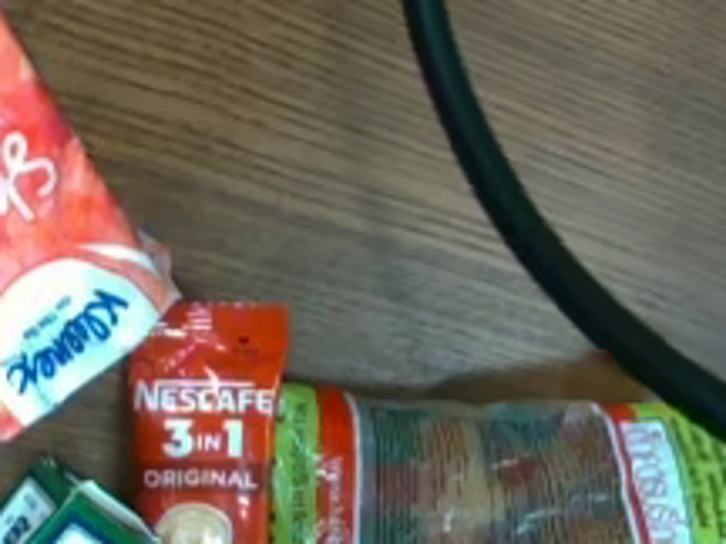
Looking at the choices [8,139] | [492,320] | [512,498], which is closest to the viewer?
[8,139]

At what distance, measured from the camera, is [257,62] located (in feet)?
0.798

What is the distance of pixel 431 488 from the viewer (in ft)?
0.817

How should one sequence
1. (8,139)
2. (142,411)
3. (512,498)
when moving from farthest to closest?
(512,498)
(142,411)
(8,139)

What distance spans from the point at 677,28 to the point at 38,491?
19.7 cm

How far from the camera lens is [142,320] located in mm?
206

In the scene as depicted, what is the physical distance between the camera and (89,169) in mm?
201

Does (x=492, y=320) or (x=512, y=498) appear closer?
(x=512, y=498)

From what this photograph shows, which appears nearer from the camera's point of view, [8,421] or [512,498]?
[8,421]

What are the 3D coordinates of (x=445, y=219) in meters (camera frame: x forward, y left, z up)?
(0.273, -0.018, 0.012)

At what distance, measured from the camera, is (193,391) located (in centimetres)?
23.5

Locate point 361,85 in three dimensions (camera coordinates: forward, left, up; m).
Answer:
(0.257, 0.002, 0.042)

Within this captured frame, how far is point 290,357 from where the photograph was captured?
0.256 metres

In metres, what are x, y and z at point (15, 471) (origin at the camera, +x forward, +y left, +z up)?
(0.224, 0.074, -0.043)

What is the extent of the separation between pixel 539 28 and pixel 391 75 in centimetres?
4.2

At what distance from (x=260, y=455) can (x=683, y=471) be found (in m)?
0.102

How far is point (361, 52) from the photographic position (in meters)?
0.256

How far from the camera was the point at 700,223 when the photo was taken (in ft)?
1.031

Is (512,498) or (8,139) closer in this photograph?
(8,139)

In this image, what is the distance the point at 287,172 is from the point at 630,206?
9.8 cm

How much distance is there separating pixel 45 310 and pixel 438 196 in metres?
0.110

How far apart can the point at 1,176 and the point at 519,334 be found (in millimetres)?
147

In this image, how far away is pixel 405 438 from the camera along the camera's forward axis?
251mm
